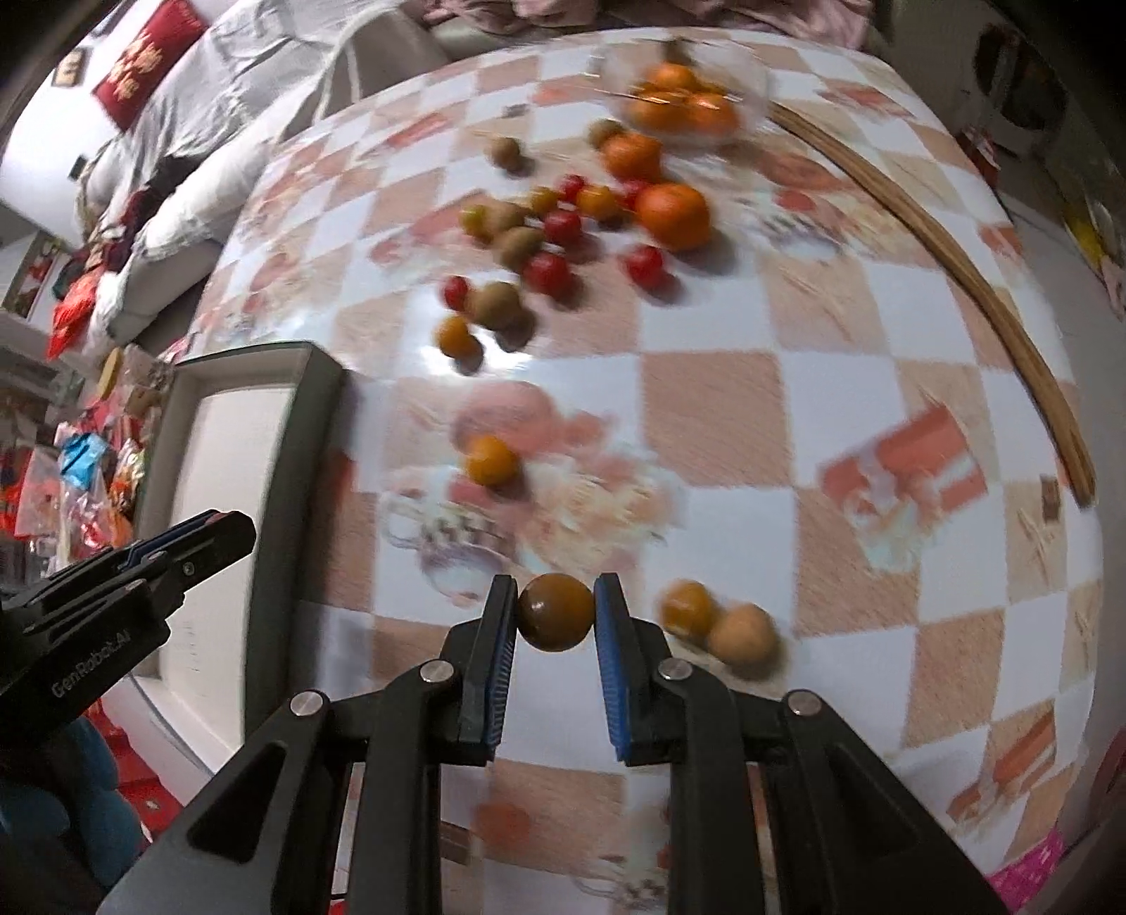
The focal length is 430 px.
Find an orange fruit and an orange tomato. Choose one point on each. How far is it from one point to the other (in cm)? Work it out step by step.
Orange fruit: at (690, 607), depth ~ 14.7 cm
Orange tomato: at (492, 458), depth ~ 18.3 cm
Offset across the image ~ 9.4 cm
Depth offset = 18.3 - 14.7 = 3.6 cm
Total distance = sqrt(offset across the image**2 + depth offset**2) = sqrt(9.4**2 + 3.6**2) = 10.1 cm
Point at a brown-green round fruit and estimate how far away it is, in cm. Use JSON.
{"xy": [555, 611], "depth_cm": 10.4}
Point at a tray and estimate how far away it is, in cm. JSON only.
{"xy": [210, 450], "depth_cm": 26.2}
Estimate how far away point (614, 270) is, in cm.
20.4
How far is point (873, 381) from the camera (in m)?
0.16
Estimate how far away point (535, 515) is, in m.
0.19
